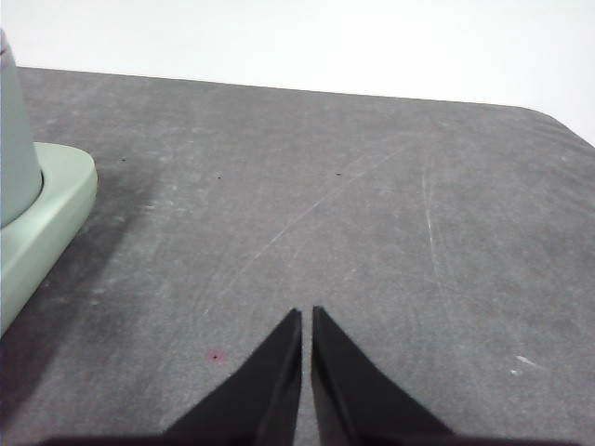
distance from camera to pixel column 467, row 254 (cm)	35
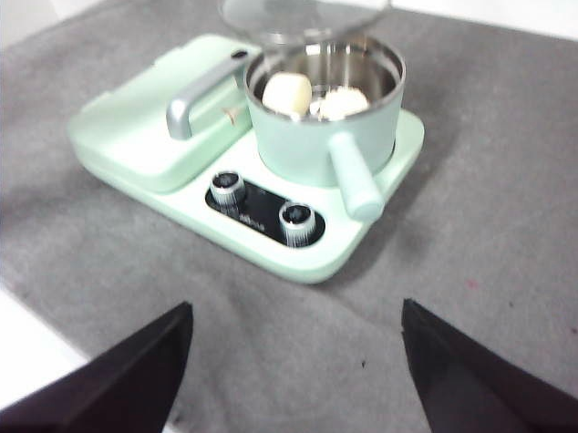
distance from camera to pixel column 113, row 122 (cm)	47
